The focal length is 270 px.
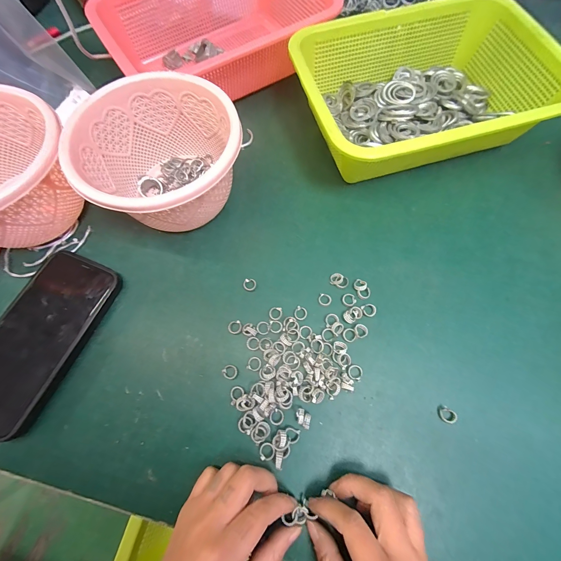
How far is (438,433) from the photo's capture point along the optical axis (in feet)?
0.73

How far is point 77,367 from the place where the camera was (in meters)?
0.25

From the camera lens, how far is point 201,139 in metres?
0.30

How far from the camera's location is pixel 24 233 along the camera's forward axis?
0.818ft

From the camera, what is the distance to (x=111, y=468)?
0.22 metres

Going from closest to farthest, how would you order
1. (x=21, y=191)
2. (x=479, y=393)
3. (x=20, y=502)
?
(x=21, y=191), (x=479, y=393), (x=20, y=502)

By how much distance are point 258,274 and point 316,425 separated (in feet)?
0.49

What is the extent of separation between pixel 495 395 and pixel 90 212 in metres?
0.45

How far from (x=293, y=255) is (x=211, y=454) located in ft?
0.64

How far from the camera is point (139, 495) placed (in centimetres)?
21.2

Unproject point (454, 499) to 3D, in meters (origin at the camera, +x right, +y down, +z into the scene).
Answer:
(0.135, 0.171, 0.209)

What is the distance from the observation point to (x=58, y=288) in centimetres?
25.8

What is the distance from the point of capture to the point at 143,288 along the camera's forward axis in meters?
0.27

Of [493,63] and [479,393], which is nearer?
[479,393]

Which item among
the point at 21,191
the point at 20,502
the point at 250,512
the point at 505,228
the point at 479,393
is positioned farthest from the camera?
the point at 20,502

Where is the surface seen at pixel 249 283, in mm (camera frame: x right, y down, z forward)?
(-31, 3, 269)

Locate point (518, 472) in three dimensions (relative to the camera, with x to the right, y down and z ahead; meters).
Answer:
(0.191, 0.154, 0.214)

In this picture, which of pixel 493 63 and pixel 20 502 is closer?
pixel 493 63

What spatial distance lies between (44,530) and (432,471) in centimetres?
107.8

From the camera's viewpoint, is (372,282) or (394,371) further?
(372,282)

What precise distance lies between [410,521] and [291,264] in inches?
8.56

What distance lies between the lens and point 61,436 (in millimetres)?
224

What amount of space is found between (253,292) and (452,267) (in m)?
0.20
